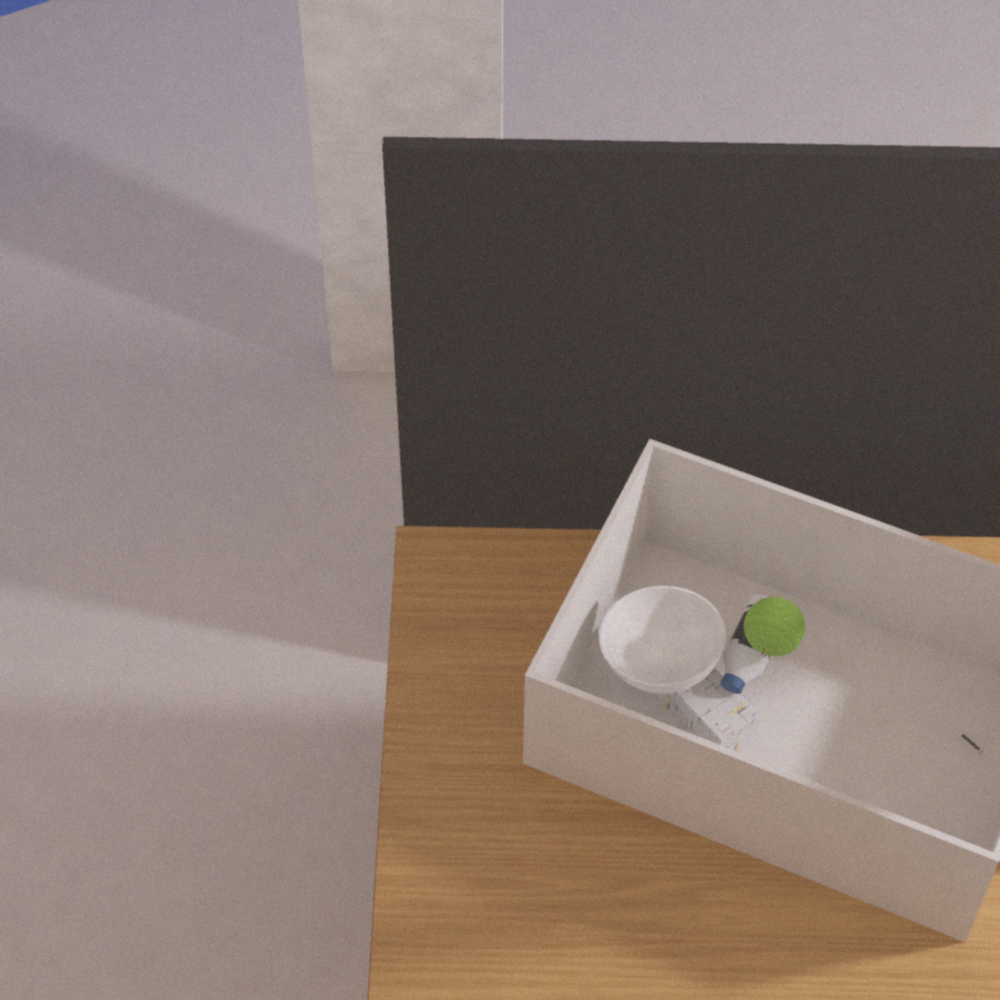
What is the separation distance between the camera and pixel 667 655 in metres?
2.861

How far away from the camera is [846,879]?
2718 millimetres

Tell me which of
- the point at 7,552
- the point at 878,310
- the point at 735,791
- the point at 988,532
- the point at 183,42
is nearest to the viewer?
the point at 735,791

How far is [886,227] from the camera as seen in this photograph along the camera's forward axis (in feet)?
9.474

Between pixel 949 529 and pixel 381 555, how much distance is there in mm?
1052

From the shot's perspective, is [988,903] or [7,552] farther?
[7,552]

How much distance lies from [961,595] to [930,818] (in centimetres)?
29.0

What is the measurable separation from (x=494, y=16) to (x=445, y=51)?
4.29 inches

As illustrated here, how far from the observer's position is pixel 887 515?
341.3 centimetres

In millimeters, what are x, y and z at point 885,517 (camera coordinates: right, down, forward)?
(601, 27, 3417)

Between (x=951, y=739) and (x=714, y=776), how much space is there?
39.2 cm

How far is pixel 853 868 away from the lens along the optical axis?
2.690m

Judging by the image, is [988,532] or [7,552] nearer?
[988,532]

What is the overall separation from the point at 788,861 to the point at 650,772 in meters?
0.209

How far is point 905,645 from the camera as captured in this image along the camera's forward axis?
116.51 inches

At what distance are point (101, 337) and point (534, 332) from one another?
4.705ft

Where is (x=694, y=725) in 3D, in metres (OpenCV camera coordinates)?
(0.252, 0.292, 2.842)

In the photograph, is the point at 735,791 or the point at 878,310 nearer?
the point at 735,791

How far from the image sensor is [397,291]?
3012 millimetres

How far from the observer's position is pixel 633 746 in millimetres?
2695

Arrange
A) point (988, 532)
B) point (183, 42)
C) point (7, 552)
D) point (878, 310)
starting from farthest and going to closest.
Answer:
point (183, 42) → point (7, 552) → point (988, 532) → point (878, 310)

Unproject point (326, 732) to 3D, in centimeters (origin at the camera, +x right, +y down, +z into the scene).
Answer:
(-29.6, 39.6, 373.6)

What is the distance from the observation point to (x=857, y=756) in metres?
2.859
